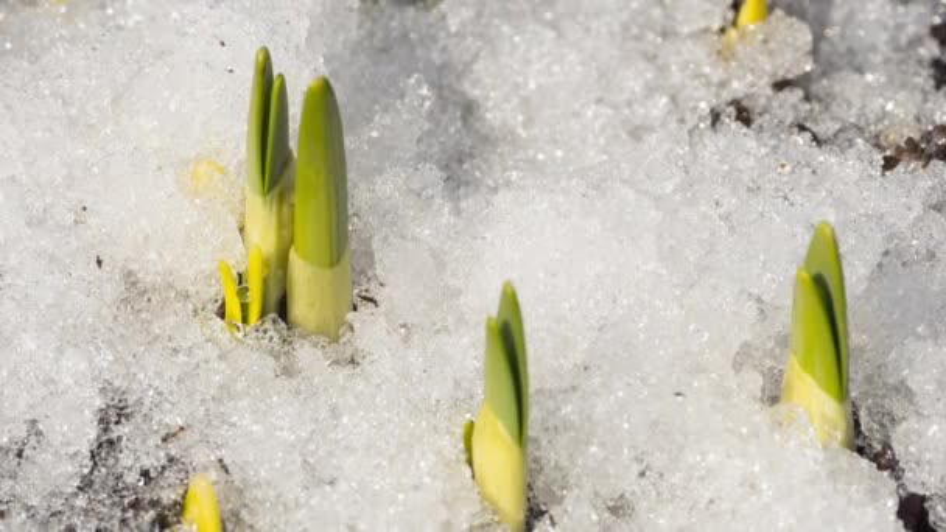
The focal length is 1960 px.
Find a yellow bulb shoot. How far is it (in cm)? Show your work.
Position in the image: (231, 296)
Opposite edges: (224, 262), (235, 329)
Size in pixels = sqrt((235 - 224)**2 + (329 - 262)**2) = 68 px
True size ~ 1.7 cm
Distance from the camera = focal length * true size / size in pixels = 1960 * 1.7 / 68 = 49.0 cm
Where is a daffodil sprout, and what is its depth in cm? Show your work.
Position in the image: (268, 179)
Opposite edges: (265, 49), (271, 313)
Size in pixels = sqrt((271 - 265)**2 + (313 - 49)**2) = 264 px
True size ~ 6.5 cm
Distance from the camera = focal length * true size / size in pixels = 1960 * 6.5 / 264 = 48.3 cm
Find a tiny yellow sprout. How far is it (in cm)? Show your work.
Position in the image: (243, 294)
Opposite edges: (234, 332), (251, 248)
Size in pixels = sqrt((251 - 234)**2 + (332 - 248)**2) = 86 px
True size ~ 2.2 cm
Distance from the camera = focal length * true size / size in pixels = 1960 * 2.2 / 86 = 50.1 cm
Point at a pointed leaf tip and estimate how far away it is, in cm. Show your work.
Position in the image: (321, 179)
Opposite edges: (321, 78), (324, 266)
Size in pixels = sqrt((324 - 321)**2 + (266 - 78)**2) = 188 px
True size ~ 4.5 cm
Distance from the camera = focal length * true size / size in pixels = 1960 * 4.5 / 188 = 46.9 cm
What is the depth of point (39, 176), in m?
0.542
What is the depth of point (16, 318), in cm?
51.1
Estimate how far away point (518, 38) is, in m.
0.642
